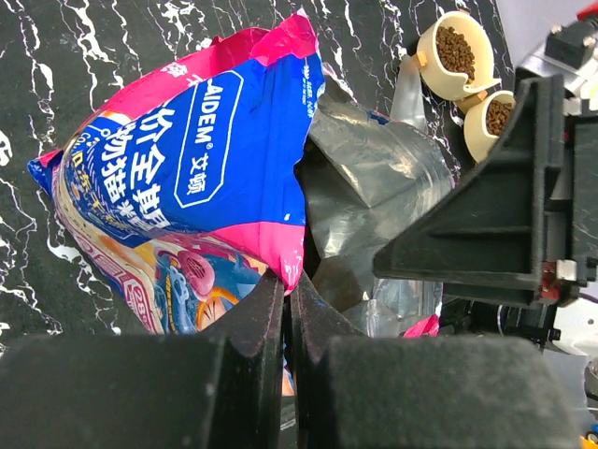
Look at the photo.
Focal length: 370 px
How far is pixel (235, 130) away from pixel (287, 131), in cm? Approximately 2.3 centimetres
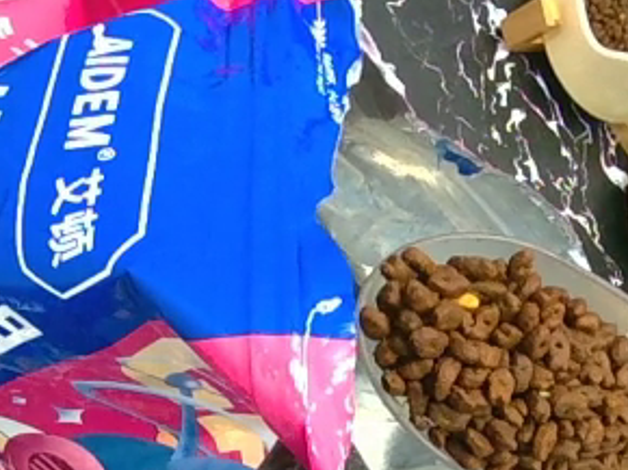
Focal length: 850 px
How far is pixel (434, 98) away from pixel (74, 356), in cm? Approximately 45.0 centimetres
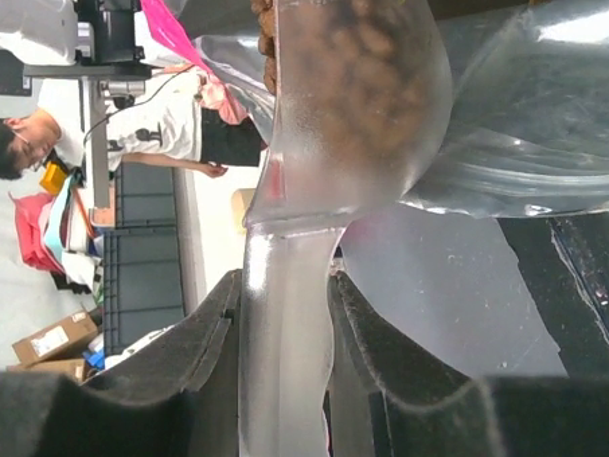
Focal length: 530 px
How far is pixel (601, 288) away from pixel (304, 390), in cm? Approximately 33.3 centimetres
